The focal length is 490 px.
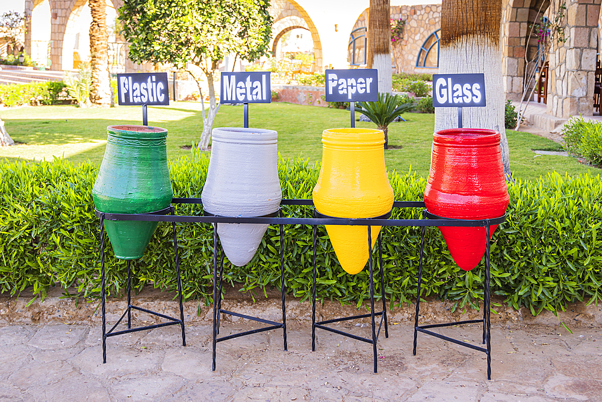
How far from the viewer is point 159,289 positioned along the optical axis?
2.86 meters

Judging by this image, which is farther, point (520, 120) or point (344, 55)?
point (344, 55)

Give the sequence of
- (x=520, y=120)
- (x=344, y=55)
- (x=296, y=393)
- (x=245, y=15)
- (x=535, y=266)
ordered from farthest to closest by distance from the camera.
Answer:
1. (x=344, y=55)
2. (x=520, y=120)
3. (x=245, y=15)
4. (x=535, y=266)
5. (x=296, y=393)

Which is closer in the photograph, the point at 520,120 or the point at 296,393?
the point at 296,393

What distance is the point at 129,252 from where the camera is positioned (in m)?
2.42

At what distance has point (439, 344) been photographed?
8.24 ft

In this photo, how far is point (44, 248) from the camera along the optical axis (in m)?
2.72

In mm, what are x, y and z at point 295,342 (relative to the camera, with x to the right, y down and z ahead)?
(-30, 736, 2551)

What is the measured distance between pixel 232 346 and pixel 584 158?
6365mm

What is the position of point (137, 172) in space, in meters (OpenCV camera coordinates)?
(-0.77, -0.14, 2.29)

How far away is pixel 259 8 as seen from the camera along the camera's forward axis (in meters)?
7.10

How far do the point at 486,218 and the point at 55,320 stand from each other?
2360 millimetres

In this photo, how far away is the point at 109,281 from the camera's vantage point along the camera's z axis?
8.91 feet

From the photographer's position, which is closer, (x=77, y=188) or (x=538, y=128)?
(x=77, y=188)

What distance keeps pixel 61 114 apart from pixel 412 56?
57.0 ft

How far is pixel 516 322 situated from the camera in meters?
2.66

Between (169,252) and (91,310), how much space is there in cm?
57

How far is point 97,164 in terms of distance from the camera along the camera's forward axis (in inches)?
263

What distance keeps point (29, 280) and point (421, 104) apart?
12.5 metres

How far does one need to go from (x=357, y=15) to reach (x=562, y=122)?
18.4 meters

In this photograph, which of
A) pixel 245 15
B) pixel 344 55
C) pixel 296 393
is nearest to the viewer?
pixel 296 393

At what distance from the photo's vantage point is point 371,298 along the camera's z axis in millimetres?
2266

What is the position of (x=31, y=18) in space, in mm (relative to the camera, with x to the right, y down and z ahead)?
(-16200, -10908, 29297)
